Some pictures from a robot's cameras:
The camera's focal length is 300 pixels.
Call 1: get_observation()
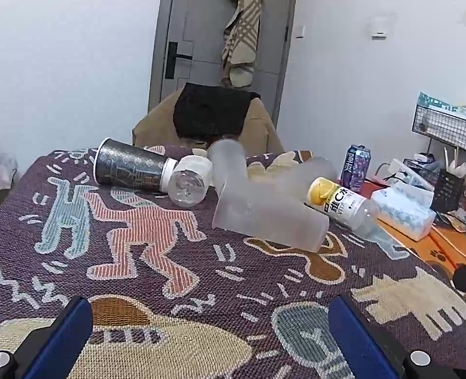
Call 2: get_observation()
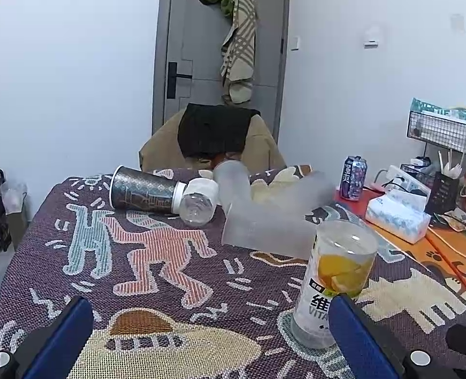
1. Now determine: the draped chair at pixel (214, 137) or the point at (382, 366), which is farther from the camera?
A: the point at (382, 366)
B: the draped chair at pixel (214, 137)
B
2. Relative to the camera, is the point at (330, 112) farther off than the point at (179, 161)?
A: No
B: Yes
B
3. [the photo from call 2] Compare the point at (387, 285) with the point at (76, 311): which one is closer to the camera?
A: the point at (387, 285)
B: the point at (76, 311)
B
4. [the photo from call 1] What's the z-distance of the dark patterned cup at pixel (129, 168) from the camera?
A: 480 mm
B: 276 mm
A
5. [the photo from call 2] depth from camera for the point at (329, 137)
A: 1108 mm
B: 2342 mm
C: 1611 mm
C
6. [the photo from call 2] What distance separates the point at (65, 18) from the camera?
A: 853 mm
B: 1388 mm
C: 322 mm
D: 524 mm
B
